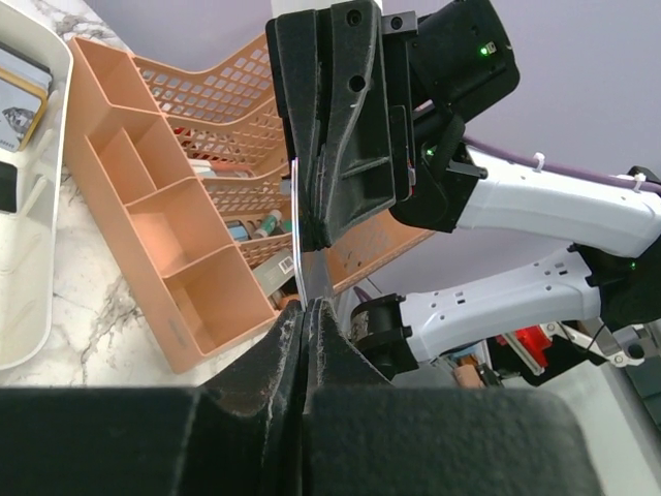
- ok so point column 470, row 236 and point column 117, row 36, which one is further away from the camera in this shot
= point column 470, row 236
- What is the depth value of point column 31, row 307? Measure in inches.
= 11.5
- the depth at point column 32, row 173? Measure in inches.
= 15.3
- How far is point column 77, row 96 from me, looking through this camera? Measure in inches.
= 16.7
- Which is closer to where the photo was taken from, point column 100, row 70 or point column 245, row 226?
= point column 100, row 70
